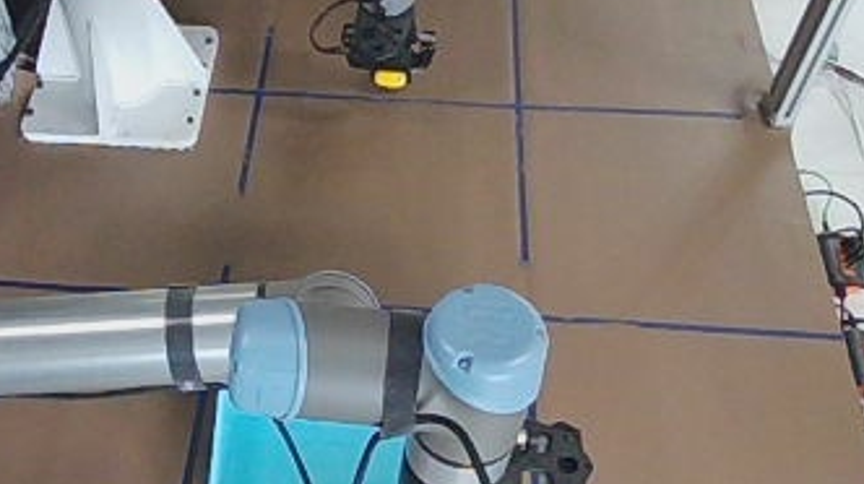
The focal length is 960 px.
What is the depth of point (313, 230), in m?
1.321
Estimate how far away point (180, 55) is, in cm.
143.6
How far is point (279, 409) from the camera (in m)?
0.599
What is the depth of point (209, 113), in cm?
144.7
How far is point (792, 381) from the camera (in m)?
1.185
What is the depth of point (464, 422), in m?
0.594
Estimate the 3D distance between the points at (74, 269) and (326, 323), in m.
0.780
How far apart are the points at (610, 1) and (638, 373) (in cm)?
75.2
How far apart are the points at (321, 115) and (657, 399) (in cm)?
64.8
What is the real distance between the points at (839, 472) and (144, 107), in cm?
105.7
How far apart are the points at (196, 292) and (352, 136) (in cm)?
76.2
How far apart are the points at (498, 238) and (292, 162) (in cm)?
32.1
